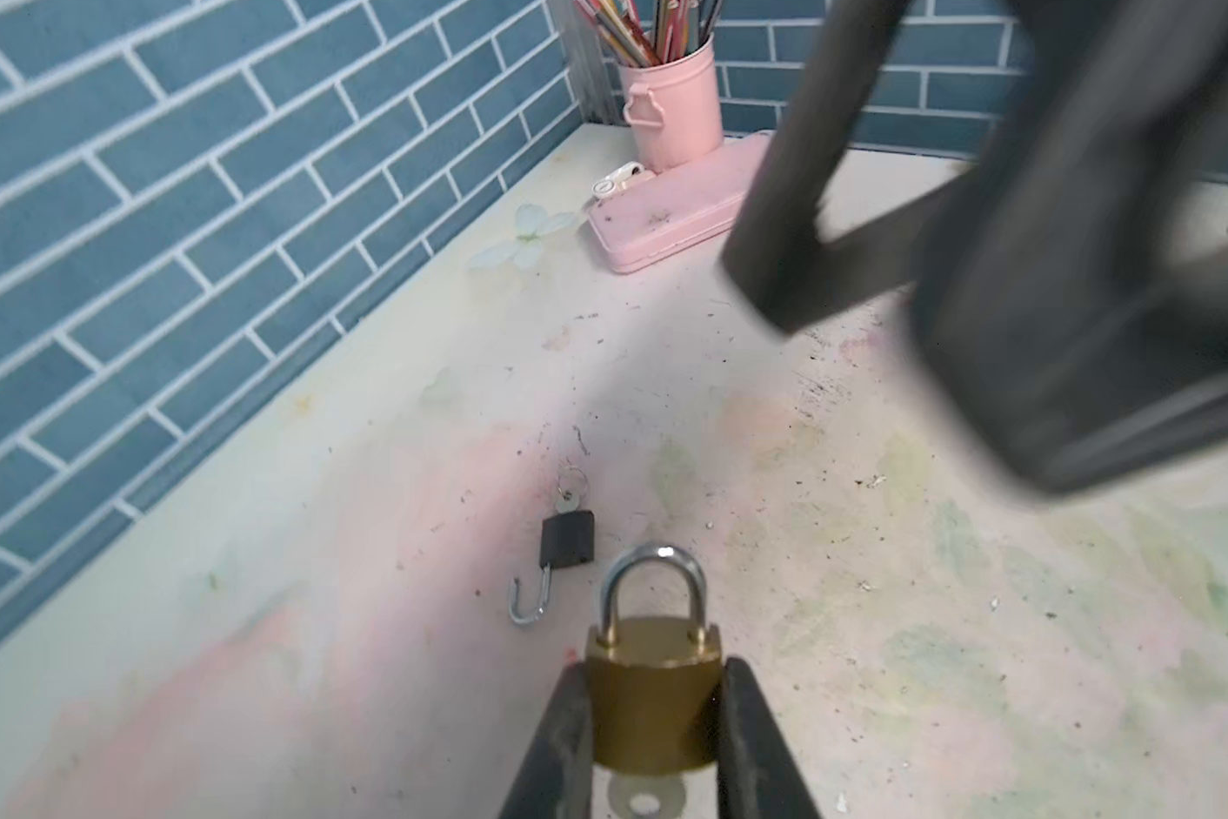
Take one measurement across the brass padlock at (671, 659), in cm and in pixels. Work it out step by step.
Actual span ≈ 2.0 cm
Opposite edges: (585, 659), (721, 659)
Apparent span = 721 − 585 = 136 px
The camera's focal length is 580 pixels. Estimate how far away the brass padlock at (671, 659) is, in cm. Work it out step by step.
Depth = focal length × actual span ÷ apparent span = 580 × 2.0 ÷ 136 = 8.5 cm
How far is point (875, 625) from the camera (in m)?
0.291
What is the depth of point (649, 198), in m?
0.542
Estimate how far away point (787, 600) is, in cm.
30.8
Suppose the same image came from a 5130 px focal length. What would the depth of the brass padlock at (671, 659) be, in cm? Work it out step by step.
Depth = focal length × actual span ÷ apparent span = 5130 × 2.0 ÷ 136 = 75.4 cm
